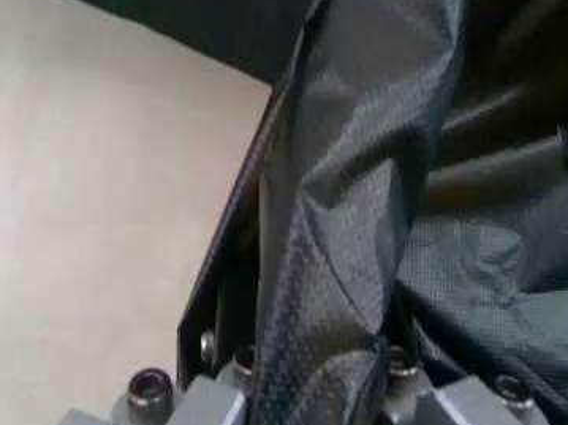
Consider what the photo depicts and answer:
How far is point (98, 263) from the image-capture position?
0.368 m

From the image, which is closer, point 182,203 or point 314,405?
point 314,405

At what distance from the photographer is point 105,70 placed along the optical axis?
294mm

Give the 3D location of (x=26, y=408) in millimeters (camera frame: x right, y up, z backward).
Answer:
(-223, -127, -422)

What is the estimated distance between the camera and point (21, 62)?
27.4cm

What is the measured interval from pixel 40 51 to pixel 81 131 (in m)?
0.046

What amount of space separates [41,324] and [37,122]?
142 mm

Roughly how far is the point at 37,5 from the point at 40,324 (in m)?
0.196

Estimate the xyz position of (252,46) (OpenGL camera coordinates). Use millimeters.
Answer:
(-18, 67, -278)

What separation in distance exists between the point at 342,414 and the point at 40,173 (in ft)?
0.932

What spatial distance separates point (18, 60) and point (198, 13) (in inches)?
4.12

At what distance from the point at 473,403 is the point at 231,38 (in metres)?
0.217

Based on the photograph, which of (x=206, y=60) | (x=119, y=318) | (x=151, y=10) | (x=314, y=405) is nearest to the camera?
(x=314, y=405)

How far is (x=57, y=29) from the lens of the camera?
27.2 cm

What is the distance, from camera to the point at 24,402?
0.417m

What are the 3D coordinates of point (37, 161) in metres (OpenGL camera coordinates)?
(-0.153, 0.024, -0.308)

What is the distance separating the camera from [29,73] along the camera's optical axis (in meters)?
0.278

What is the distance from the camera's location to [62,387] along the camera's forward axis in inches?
16.69

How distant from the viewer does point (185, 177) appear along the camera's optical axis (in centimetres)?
35.5

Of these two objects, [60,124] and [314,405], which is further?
[60,124]

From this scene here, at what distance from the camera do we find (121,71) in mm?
298

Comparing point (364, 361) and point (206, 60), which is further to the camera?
point (206, 60)

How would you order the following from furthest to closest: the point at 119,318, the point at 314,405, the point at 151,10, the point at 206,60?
the point at 119,318 > the point at 206,60 > the point at 151,10 > the point at 314,405
